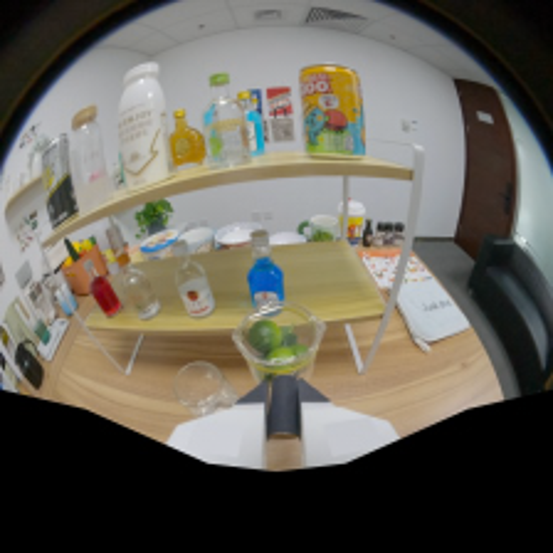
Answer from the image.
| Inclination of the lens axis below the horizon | 36° |
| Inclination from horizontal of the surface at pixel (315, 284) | 1° |
